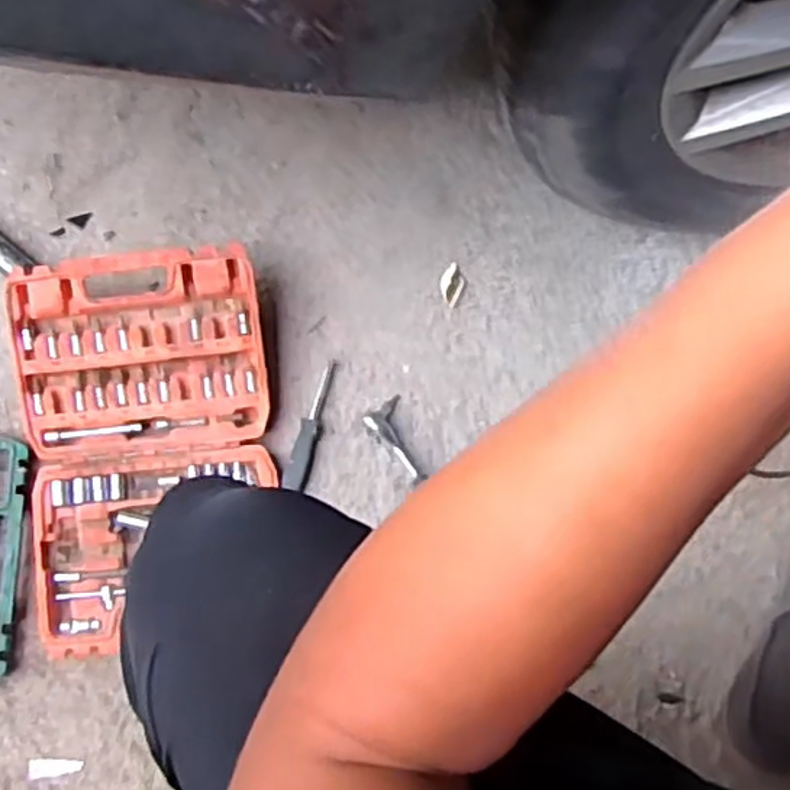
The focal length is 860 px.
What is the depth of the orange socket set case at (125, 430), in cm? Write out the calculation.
Edge pixels: (74, 259), (113, 654)
Real size: about 39.5 cm
Size in the image = sqrt((113 - 74)^2 + (654 - 259)^2) = 397 px
Distance = focal length * real size / size in the image = 860 * 39.5 / 397 = 85.6 cm
